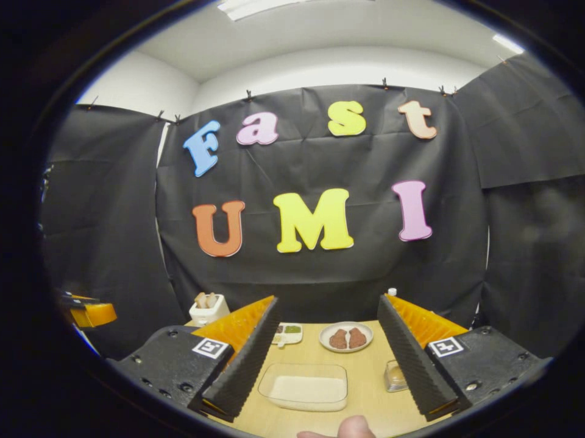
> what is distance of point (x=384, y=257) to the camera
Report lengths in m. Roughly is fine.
0.80
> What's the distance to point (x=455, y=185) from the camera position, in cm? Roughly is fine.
71
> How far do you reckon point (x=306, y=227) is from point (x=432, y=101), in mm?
1188
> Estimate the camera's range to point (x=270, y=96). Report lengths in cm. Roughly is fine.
97
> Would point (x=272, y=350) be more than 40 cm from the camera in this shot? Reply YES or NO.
YES
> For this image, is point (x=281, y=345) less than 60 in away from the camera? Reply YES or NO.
YES
